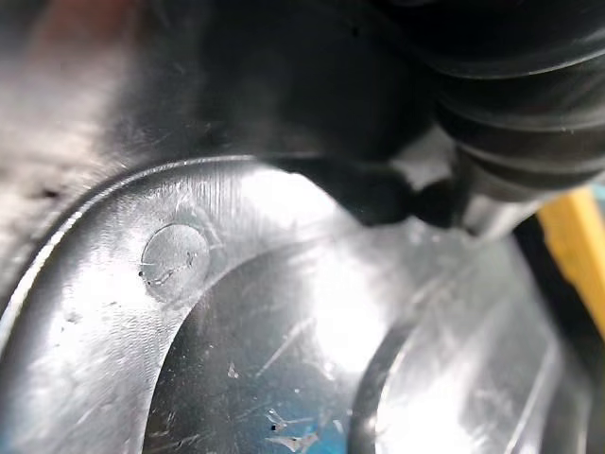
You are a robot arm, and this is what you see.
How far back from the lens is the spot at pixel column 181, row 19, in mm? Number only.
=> 81
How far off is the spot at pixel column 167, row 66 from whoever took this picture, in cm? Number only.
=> 8.0
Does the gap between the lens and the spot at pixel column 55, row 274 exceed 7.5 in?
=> no
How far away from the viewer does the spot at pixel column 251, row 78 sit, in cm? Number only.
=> 8.9
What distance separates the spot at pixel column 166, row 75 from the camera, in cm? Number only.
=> 8.1
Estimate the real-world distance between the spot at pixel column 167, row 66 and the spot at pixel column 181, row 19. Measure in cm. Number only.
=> 1.5
